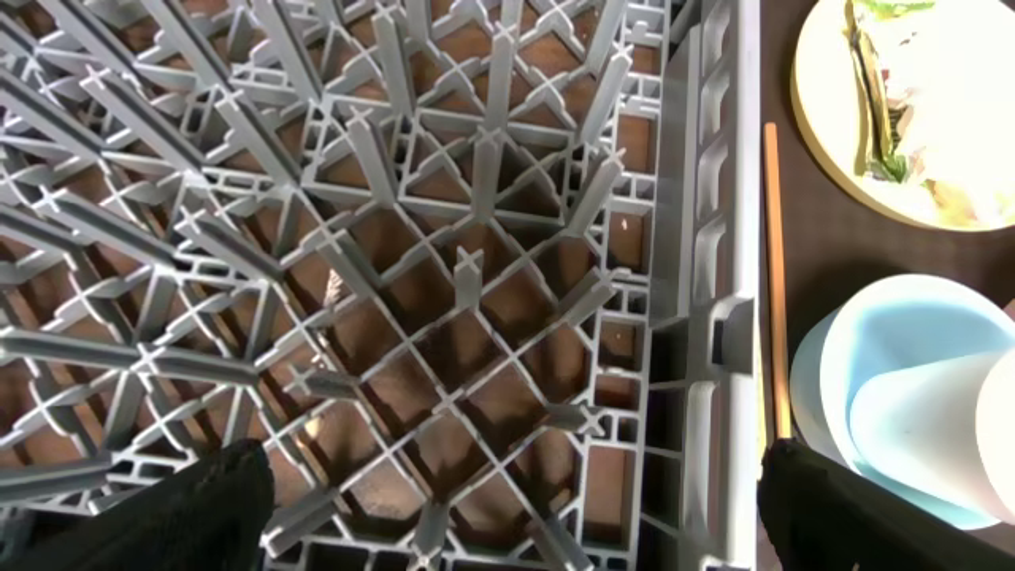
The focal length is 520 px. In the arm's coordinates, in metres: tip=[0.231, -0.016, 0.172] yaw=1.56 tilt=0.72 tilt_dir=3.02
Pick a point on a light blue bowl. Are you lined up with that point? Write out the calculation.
Light blue bowl: at (917, 319)
Where the gripper would land if it went straight down: (476, 439)
Gap right in the image: about 0.230 m
Gap up in the image: about 0.062 m
Image right, in the arm's axes = (cos(yaw), sin(yaw)) = (cos(1.56), sin(1.56)) = (0.011, 1.000)
Image up, in the arm's axes = (-sin(yaw), cos(yaw)) = (-1.000, 0.011)
Move = gap right * image right + gap up * image up = 0.230 * (0.011, 1.000) + 0.062 * (-1.000, 0.011) = (-0.059, 0.231) m
Goal = tip + move = (0.231, -0.016) + (-0.059, 0.231) = (0.172, 0.215) m
Distance to move = sqrt((-0.059)^2 + 0.231^2) = 0.238 m
Lined up (within 0.02 m)? 0.238 >= 0.02, so no
